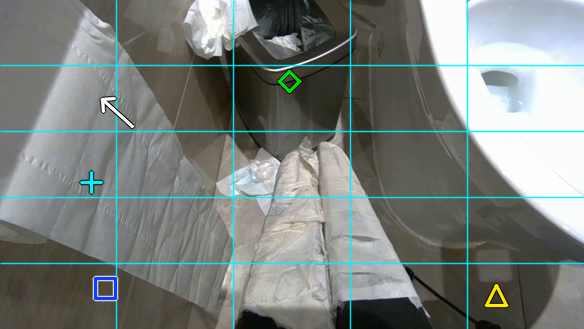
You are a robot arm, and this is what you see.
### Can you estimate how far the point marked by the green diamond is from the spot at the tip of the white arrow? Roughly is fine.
17 inches

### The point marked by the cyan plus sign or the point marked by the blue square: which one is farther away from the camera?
The point marked by the blue square

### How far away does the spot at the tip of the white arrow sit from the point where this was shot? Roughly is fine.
7 inches

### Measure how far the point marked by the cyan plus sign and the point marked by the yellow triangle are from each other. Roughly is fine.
31 inches

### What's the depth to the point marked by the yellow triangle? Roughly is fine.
29 inches

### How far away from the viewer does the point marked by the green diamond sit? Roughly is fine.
23 inches

